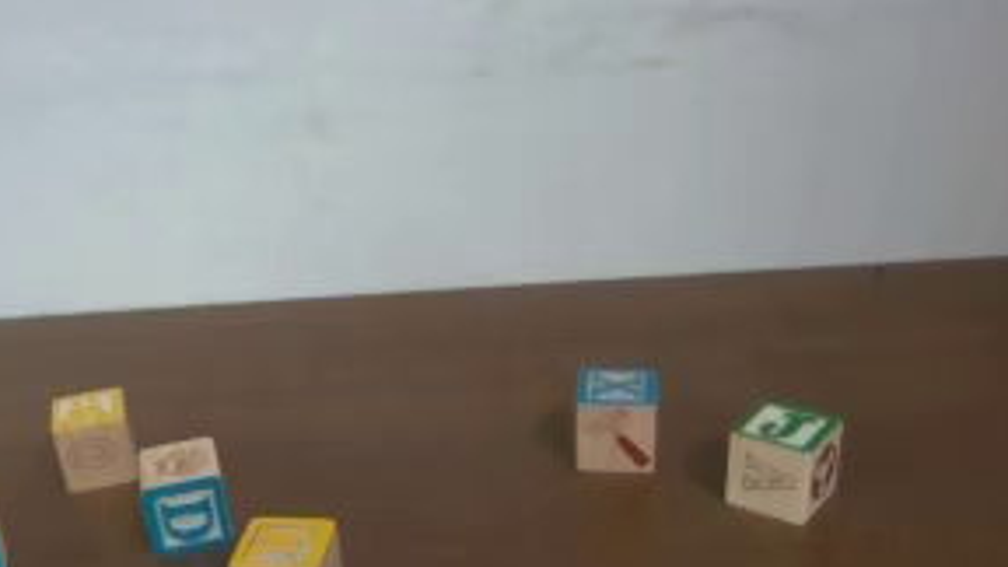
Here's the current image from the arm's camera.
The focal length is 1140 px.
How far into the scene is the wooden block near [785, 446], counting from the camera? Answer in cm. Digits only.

40.1

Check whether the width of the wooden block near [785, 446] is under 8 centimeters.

Yes

